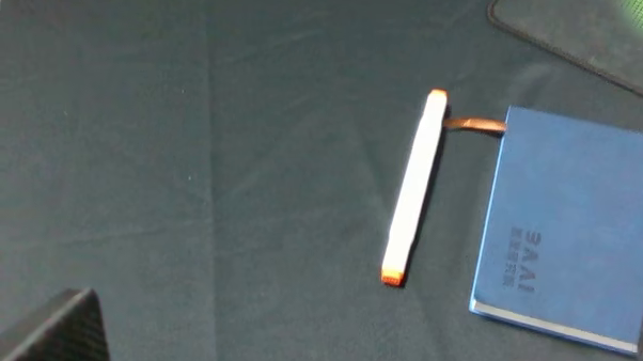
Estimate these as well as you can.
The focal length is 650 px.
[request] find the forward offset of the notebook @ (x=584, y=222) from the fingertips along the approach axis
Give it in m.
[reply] Something like 0.257 m.
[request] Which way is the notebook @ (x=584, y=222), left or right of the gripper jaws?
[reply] Right, that's it.
